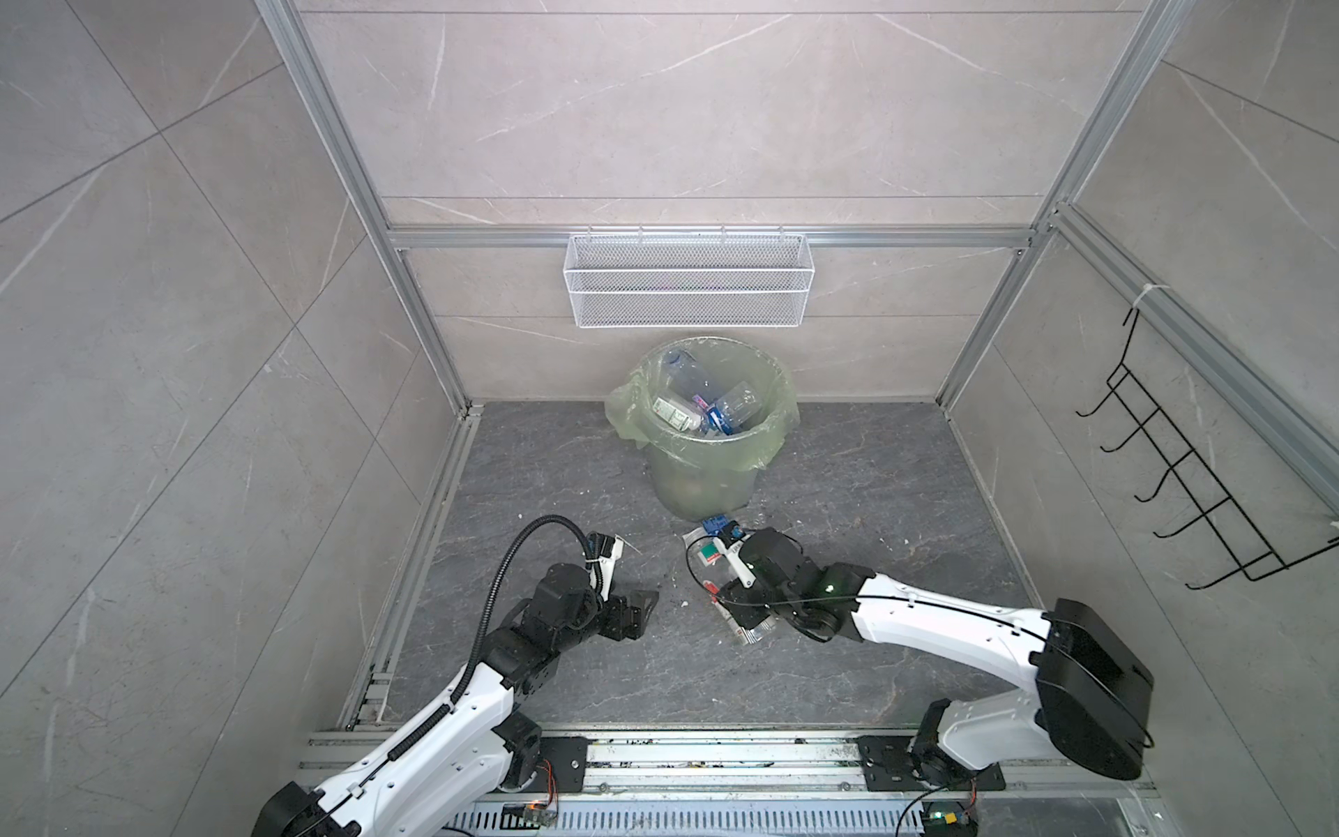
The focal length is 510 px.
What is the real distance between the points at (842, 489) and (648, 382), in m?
0.48
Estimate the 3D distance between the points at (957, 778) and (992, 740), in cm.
13.2
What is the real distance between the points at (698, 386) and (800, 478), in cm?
31.8
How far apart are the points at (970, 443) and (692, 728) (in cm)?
90.2
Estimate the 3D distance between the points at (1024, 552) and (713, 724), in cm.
71.9
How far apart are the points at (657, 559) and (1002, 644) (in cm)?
60.7
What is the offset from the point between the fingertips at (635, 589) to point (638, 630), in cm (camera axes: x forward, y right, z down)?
-9.5, 1.3, 3.2
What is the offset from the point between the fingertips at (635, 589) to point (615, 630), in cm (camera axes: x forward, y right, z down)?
-10.2, -2.0, 3.1
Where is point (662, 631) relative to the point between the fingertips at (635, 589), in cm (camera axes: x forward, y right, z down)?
5.5, 4.2, 8.9
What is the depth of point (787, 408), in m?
0.83
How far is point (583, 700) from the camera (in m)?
0.81
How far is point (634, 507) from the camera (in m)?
1.04
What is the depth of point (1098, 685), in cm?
41.9
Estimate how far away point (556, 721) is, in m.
0.80
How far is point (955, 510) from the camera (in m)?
1.04
